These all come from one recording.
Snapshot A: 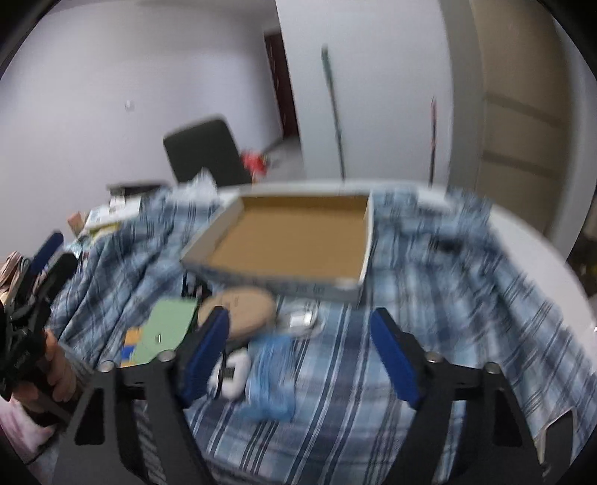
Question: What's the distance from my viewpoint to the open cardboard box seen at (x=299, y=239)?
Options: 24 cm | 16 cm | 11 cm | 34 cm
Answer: 34 cm

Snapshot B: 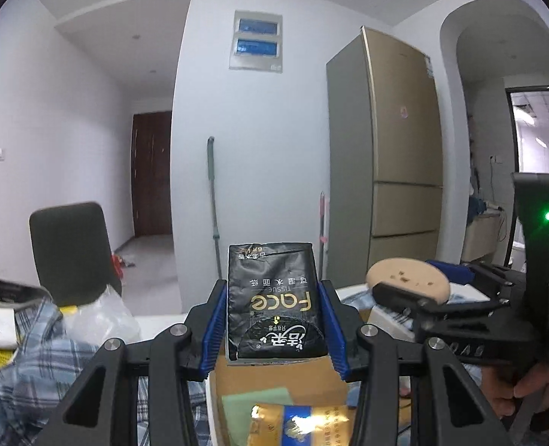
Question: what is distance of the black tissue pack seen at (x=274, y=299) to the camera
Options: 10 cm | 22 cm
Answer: 10 cm

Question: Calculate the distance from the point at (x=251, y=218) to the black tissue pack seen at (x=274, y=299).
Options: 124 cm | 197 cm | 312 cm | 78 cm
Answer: 124 cm

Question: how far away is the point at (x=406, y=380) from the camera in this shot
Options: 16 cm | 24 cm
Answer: 16 cm

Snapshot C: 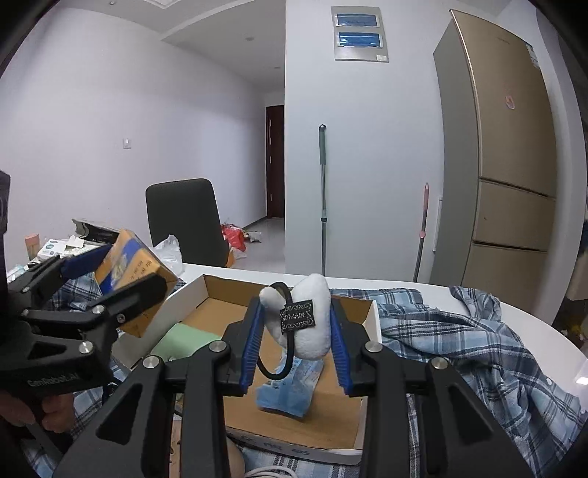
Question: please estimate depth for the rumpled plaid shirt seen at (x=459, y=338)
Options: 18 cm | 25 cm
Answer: 18 cm

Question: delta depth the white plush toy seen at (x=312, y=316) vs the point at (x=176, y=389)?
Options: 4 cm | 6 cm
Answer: 4 cm

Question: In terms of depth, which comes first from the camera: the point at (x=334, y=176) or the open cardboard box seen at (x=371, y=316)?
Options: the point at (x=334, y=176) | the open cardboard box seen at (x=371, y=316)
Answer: the open cardboard box seen at (x=371, y=316)

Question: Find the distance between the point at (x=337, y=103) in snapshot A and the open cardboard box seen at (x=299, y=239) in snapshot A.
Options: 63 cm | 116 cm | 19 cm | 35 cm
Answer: 116 cm

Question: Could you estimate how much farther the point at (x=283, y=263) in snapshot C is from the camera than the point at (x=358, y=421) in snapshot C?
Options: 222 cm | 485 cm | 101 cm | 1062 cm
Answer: 222 cm

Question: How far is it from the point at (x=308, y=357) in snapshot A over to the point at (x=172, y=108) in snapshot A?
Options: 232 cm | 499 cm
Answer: 232 cm

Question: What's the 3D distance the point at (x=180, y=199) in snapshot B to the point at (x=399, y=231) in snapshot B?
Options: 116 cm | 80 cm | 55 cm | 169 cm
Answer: 116 cm

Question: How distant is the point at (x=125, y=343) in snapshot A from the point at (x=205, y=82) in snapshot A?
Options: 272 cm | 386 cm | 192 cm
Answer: 272 cm

